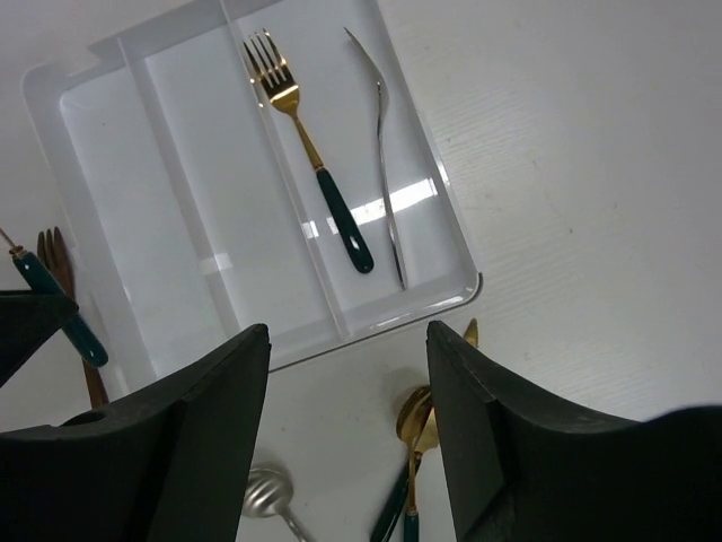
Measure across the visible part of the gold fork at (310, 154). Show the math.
Actual span ≈ 20.0 cm
Endpoints: (251, 36), (369, 271)
Apparent span = √((369 − 251)² + (271 − 36)²) = 263 px
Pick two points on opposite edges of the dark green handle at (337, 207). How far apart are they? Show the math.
Actual span ≈ 8.5 cm
Endpoints: (319, 169), (368, 272)
Apparent span = √((368 − 319)² + (272 − 169)²) = 114 px
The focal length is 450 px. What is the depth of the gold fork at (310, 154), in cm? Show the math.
Depth = focal length × actual span / apparent span = 450 × 20.0 / 263 = 34.2 cm
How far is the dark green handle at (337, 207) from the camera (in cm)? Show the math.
Depth = focal length × actual span / apparent span = 450 × 8.5 / 114 = 33.6 cm
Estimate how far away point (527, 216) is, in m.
0.334
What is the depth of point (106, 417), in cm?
7.4
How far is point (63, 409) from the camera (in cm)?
36.2
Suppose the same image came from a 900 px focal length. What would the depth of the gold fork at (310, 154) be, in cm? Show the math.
Depth = focal length × actual span / apparent span = 900 × 20.0 / 263 = 68.4 cm
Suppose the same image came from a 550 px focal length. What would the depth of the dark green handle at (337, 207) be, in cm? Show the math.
Depth = focal length × actual span / apparent span = 550 × 8.5 / 114 = 41.0 cm
